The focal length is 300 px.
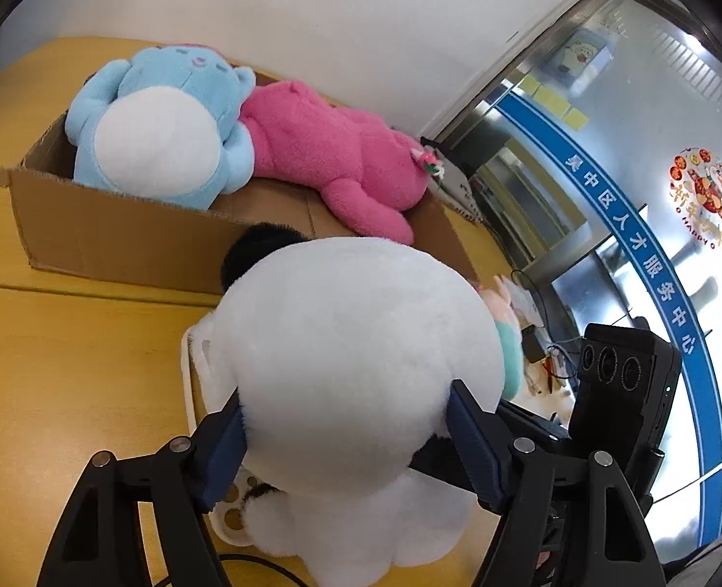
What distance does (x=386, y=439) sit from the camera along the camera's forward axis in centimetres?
9.5

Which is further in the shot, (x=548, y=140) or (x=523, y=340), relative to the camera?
(x=548, y=140)

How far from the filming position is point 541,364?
591mm

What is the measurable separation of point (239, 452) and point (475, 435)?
77 mm

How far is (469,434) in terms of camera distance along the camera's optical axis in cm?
8.2

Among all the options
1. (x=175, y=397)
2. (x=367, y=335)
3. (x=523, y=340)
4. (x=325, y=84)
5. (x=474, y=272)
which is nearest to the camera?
(x=367, y=335)

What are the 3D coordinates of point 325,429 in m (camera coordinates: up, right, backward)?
(-0.046, -0.012, -0.094)

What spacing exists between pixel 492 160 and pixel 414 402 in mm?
1134

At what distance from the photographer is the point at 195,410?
15.9cm

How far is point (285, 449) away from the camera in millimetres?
94

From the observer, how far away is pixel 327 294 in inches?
4.17

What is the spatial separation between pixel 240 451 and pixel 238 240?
124 millimetres

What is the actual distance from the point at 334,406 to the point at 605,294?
93.9cm

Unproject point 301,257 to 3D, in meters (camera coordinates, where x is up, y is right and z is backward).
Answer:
(0.014, -0.024, -0.117)

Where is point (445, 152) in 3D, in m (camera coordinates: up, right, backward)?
(0.531, 0.319, -1.004)

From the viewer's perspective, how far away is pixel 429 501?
0.352ft

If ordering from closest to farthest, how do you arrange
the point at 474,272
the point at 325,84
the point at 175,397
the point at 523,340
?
1. the point at 175,397
2. the point at 474,272
3. the point at 523,340
4. the point at 325,84

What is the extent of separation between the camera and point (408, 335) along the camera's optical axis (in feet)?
0.34

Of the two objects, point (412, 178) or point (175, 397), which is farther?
point (412, 178)

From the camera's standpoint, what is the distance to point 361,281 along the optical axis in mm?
110

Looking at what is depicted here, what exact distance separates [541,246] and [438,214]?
0.63m

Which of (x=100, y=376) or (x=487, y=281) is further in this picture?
(x=487, y=281)
